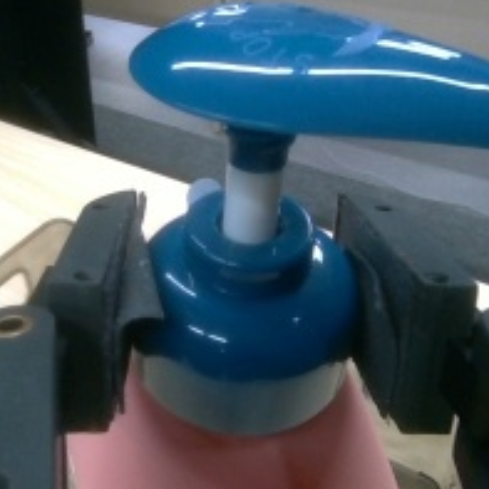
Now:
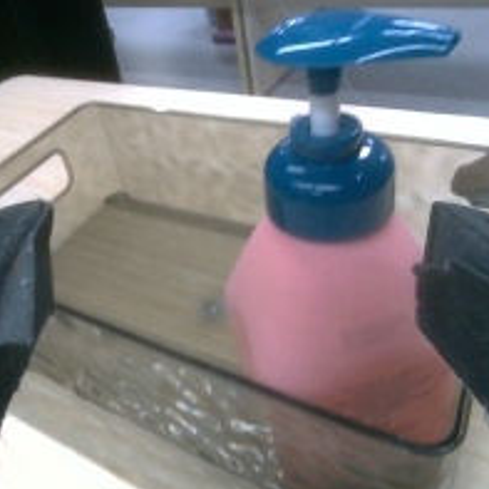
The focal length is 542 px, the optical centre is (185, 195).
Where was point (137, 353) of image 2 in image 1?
out of view
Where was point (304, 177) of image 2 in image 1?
moved
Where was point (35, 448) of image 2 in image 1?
out of view
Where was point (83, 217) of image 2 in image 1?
hidden
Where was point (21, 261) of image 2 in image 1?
on the gripper
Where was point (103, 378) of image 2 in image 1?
out of view
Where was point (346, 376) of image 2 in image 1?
out of view
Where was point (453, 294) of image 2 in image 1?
on the gripper
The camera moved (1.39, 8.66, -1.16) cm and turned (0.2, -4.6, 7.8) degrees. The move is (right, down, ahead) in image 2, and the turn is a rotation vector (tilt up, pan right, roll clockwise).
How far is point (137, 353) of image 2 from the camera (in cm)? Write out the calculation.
In image 1: out of view, so can't triangulate
Depth by eye ~ 19.4 cm
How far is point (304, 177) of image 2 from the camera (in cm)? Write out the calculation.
In image 1: it moved, so can't triangulate
Depth by eye ~ 14.8 cm
